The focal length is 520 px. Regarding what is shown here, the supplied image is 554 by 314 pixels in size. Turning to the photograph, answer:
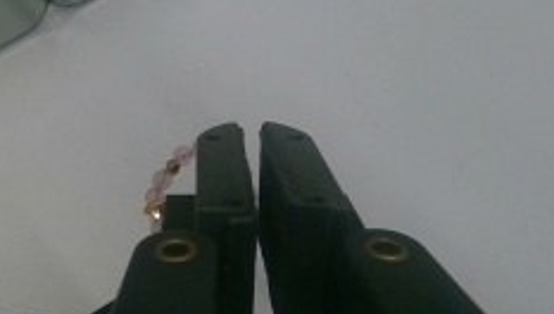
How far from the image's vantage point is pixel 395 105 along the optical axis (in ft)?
0.768

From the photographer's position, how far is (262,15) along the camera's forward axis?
0.239 meters

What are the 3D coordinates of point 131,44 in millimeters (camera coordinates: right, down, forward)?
(-63, -49, 216)

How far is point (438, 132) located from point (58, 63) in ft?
0.538

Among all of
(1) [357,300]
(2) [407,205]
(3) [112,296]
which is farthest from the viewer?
(2) [407,205]

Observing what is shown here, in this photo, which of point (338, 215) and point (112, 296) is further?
point (112, 296)

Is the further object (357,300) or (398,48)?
(398,48)

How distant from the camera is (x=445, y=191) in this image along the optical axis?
0.222 metres

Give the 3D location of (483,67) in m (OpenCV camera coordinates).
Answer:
(0.094, -0.042, 0.255)

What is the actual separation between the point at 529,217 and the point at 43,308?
0.189 meters

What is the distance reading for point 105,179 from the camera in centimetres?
18.9

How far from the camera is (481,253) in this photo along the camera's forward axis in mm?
214

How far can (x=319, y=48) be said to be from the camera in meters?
0.238

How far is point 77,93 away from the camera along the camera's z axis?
0.200 metres

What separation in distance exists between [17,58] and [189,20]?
7.6 cm

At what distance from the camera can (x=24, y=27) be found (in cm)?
20.0

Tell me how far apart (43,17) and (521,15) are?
231 mm

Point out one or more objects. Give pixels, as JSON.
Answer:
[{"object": "beads", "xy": [165, 179]}]
